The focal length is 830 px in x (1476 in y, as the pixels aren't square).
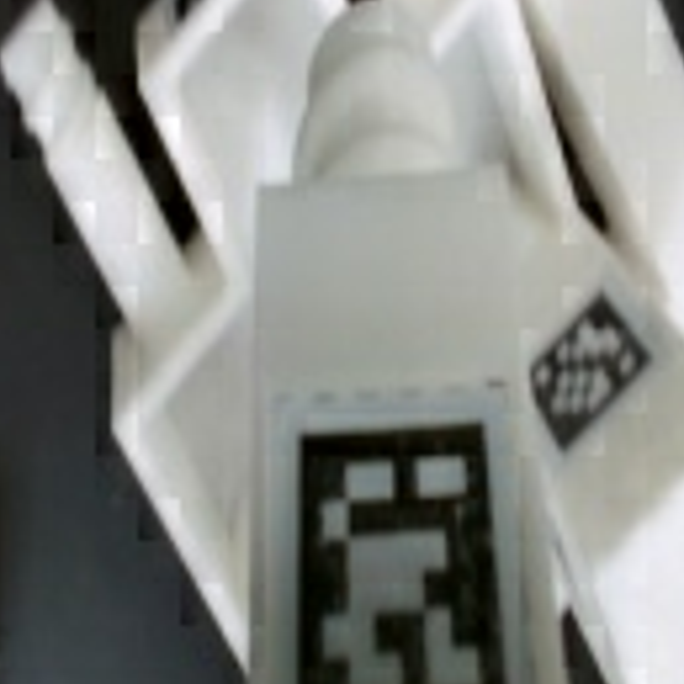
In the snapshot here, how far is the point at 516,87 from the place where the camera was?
0.18m

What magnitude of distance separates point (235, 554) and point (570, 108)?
4.06 inches

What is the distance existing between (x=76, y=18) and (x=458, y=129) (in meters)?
0.09

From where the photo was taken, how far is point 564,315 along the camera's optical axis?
178mm

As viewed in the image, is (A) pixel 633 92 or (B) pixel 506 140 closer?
(A) pixel 633 92

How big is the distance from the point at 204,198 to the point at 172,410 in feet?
0.15

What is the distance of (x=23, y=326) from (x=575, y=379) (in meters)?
0.13

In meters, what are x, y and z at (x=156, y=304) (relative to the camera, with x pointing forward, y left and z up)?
(0.188, 0.041, 0.005)

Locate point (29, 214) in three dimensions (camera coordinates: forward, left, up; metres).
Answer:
(0.196, 0.072, 0.016)

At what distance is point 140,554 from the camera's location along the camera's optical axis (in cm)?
22.2

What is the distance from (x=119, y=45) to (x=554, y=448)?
108 millimetres

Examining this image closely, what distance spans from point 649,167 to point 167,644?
0.14m

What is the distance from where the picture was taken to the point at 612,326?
169mm

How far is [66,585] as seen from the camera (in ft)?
0.72

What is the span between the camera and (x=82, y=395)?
0.21 meters

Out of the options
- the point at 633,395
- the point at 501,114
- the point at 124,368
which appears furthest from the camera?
the point at 501,114

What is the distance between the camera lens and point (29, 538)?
214 mm

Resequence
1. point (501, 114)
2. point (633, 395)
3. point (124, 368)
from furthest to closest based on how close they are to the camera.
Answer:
point (501, 114), point (124, 368), point (633, 395)

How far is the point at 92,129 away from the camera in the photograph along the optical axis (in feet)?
0.57

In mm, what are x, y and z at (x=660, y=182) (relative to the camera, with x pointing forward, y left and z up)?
(199, -76, 21)

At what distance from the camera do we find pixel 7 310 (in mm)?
200

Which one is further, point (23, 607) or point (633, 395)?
point (23, 607)

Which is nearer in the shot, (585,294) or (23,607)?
(585,294)
